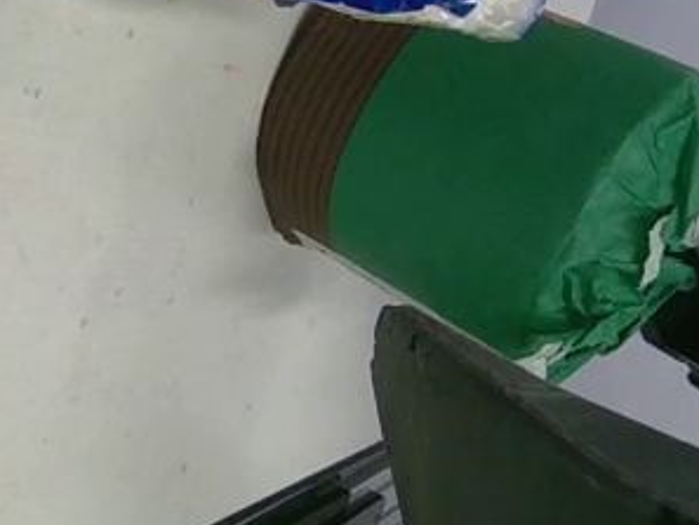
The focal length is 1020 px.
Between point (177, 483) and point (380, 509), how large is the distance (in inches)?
12.05

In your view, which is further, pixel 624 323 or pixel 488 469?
pixel 624 323

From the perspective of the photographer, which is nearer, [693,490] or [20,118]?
[693,490]

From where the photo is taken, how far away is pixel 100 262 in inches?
11.86

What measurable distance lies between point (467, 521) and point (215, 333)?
285 mm

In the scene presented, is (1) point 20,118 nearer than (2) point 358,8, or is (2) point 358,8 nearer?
(2) point 358,8

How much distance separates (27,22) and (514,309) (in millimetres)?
183

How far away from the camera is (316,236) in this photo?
0.39m

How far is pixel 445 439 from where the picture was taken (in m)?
0.12

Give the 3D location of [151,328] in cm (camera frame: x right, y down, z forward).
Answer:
(-6.7, 2.3, 34.5)

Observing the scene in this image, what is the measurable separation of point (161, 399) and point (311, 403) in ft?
0.54

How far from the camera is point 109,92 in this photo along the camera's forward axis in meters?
0.28

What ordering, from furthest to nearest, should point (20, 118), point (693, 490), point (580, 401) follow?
point (20, 118) → point (580, 401) → point (693, 490)

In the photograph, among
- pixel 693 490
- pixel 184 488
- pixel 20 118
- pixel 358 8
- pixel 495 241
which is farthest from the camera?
pixel 184 488

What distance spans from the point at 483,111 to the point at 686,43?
20.92 inches

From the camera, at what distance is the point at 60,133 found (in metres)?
0.26

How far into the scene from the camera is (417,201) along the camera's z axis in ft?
1.16

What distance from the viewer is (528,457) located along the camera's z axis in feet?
0.33

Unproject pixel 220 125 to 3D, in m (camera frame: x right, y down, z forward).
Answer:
(-0.043, -0.046, 0.341)

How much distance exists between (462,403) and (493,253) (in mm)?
229

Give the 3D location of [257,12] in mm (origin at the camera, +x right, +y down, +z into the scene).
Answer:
(-31, -83, 340)

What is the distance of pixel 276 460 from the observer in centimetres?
50.9

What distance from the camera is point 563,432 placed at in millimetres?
101
